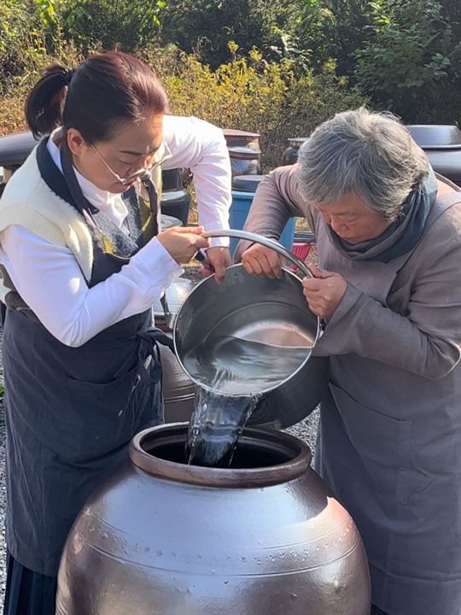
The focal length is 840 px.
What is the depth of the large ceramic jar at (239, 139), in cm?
814.8
